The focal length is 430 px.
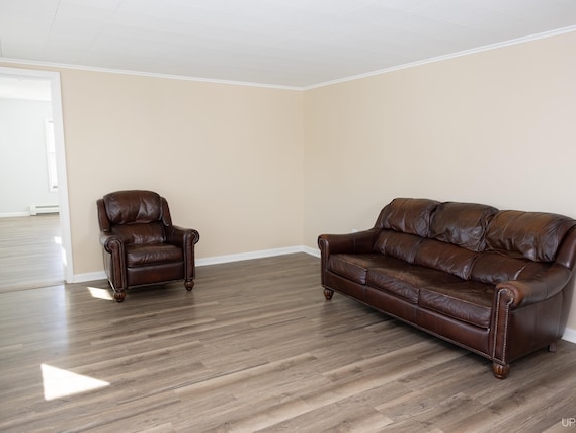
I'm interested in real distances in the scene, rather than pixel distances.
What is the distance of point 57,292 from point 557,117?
5120mm

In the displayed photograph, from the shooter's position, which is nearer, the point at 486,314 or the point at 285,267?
the point at 486,314

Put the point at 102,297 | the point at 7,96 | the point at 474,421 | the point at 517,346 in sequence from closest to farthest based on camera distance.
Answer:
the point at 474,421
the point at 517,346
the point at 102,297
the point at 7,96

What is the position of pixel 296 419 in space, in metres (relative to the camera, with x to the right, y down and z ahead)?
(0.05, 1.14, 2.40)

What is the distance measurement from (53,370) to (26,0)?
2.46 meters

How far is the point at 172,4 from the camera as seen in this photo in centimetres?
284

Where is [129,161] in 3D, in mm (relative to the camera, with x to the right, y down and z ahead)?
(-1938, -668, 5237)

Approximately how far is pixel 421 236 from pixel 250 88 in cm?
323

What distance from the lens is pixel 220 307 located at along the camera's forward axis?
4196 millimetres

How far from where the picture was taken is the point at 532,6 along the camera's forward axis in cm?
277

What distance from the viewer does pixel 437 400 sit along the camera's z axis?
259 cm

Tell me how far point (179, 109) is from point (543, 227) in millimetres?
4273

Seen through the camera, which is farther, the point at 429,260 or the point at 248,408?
the point at 429,260

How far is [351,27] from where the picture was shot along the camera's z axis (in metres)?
3.31

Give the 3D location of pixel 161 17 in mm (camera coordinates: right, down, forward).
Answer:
(-916, -1439, 3106)

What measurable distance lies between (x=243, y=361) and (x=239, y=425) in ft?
2.49

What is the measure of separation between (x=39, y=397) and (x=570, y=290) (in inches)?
147

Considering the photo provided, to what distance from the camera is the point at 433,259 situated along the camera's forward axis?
383 cm

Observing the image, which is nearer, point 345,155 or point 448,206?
point 448,206

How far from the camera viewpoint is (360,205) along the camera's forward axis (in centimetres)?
546

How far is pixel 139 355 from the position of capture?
126 inches

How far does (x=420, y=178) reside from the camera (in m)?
4.61

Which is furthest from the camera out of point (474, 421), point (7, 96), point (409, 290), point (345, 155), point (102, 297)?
point (7, 96)
